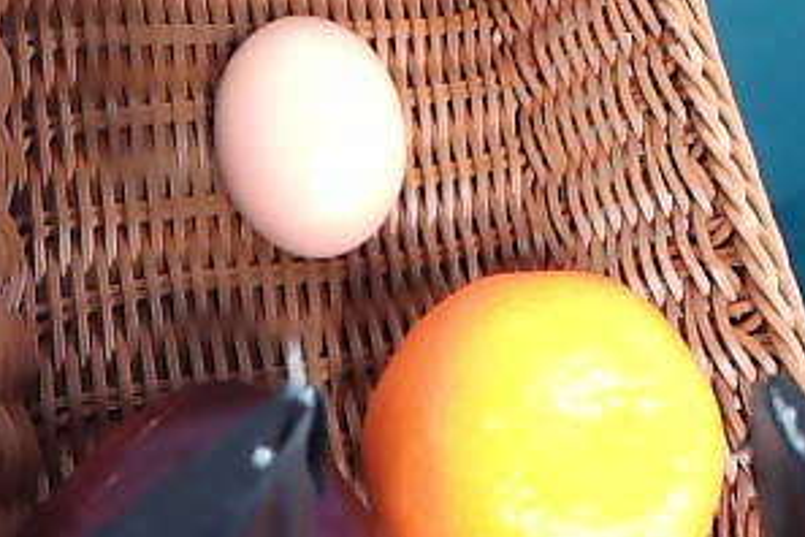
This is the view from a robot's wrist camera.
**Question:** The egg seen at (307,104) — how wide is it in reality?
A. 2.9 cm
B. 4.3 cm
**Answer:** B.

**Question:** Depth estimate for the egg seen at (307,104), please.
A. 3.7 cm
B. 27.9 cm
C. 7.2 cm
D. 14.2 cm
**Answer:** B.

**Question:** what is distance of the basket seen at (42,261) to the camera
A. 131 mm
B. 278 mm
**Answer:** B.

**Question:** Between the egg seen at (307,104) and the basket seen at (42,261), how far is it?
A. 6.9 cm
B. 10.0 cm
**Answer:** A.

